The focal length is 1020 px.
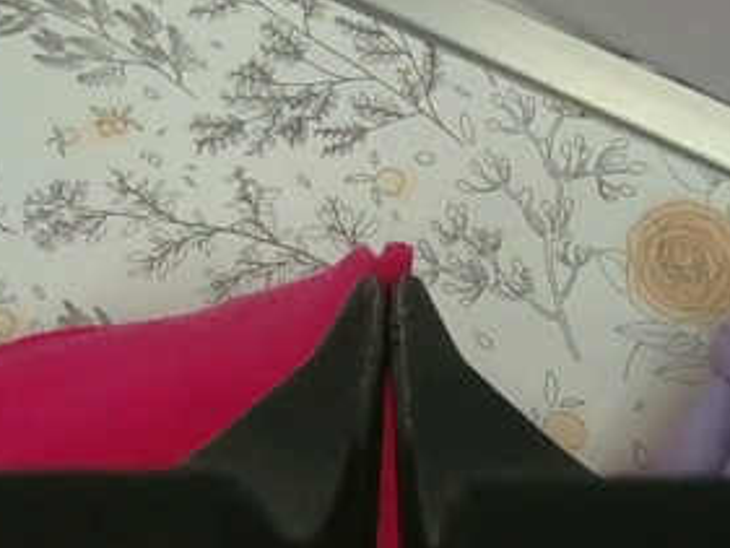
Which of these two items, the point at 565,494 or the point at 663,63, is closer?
the point at 565,494

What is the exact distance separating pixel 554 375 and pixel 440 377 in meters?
0.212

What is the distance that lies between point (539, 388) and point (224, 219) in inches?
4.40

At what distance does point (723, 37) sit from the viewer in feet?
1.049

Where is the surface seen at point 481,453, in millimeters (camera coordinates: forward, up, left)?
(86, -15, -10)

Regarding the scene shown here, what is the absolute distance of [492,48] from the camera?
0.342 metres

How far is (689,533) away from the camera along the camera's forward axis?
34mm

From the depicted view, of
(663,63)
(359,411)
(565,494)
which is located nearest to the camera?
(565,494)

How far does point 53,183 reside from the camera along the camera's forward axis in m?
0.336

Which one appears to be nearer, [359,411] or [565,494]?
[565,494]

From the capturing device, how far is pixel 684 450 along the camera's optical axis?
0.256m

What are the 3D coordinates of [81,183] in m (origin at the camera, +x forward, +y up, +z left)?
(0.336, 0.030, 0.092)

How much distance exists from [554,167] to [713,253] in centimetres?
5.6

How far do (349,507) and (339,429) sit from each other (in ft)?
0.064

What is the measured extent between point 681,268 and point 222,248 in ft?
0.474

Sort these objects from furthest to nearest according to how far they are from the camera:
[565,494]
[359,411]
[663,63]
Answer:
[663,63] → [359,411] → [565,494]

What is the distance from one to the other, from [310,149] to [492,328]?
0.083 metres

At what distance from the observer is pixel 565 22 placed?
349 mm

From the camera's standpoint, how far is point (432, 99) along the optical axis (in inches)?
13.15

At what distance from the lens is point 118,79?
0.343m

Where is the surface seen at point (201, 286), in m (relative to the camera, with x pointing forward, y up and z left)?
(0.325, -0.003, 0.051)

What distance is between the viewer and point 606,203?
0.322m
